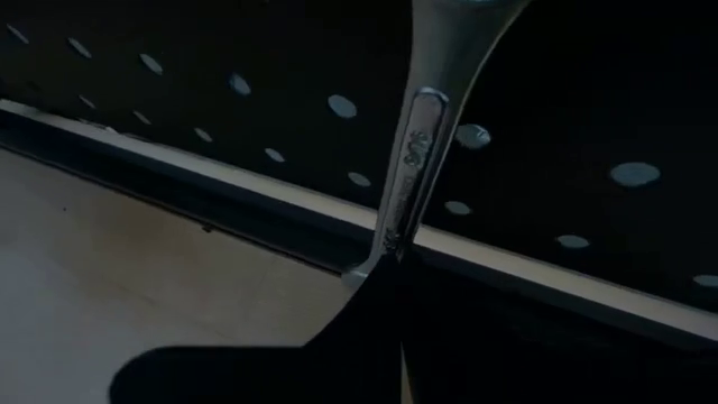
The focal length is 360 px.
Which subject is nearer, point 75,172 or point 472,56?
point 472,56

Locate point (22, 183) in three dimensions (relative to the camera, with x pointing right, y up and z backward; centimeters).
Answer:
(-20.6, 1.2, -21.9)

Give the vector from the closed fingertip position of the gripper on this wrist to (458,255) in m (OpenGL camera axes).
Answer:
(0.025, -0.001, -0.026)

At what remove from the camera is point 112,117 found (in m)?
0.158

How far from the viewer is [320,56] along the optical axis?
0.260 feet

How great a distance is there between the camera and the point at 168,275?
17.6cm

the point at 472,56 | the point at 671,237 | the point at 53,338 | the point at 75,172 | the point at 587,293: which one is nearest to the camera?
the point at 472,56

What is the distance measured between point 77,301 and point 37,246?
48 mm

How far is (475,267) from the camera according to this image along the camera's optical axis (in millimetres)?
134

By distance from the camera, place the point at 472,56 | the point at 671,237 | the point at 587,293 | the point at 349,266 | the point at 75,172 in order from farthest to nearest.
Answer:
1. the point at 75,172
2. the point at 349,266
3. the point at 587,293
4. the point at 671,237
5. the point at 472,56

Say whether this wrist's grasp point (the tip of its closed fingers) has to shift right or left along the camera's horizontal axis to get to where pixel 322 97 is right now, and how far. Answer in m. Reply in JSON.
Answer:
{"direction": "left", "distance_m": 0.020}

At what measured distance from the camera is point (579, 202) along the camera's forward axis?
0.085 m

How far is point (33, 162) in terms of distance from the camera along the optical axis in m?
0.226

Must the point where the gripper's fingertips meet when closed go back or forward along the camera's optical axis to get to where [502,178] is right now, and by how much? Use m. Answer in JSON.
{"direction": "back", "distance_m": 0.021}

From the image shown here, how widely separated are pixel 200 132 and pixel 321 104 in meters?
0.067

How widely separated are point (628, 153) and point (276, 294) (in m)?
0.140

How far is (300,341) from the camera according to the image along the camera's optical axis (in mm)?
153

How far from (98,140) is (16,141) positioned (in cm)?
7.2

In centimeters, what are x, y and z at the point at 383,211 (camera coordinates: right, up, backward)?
(0.6, -0.2, -10.0)

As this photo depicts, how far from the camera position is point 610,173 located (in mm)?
73

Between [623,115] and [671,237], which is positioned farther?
[671,237]

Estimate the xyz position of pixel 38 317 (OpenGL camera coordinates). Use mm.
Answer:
(-158, -56, -176)

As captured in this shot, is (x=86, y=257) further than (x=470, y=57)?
Yes

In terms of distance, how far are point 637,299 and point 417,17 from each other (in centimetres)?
11.7

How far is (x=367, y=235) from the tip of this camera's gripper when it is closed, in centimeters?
4.0

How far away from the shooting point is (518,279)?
13.0 cm

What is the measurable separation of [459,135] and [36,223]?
0.241 m
